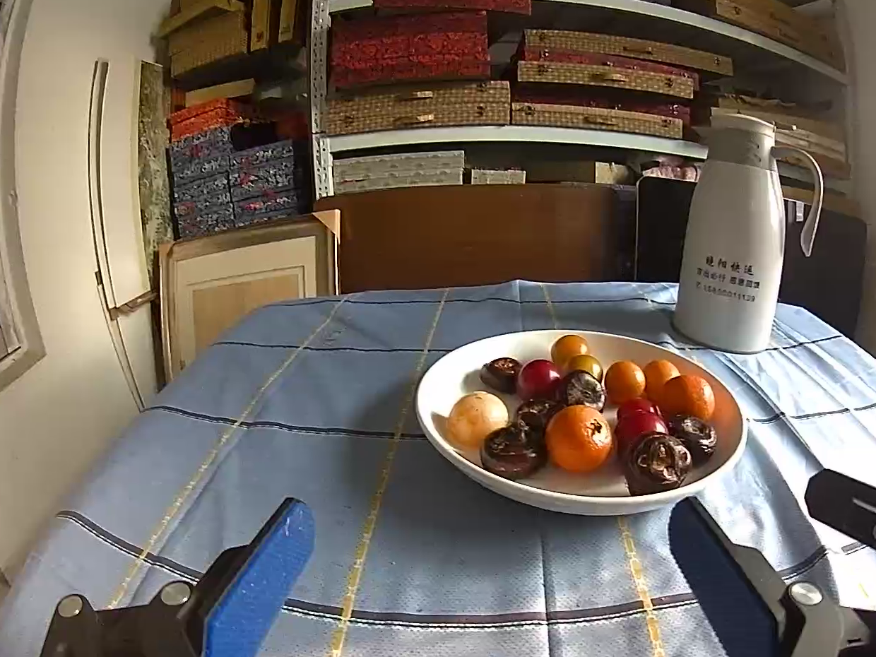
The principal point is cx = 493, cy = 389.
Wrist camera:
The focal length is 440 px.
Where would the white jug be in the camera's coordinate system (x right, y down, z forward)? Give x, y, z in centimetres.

(29.2, -17.3, 44.0)

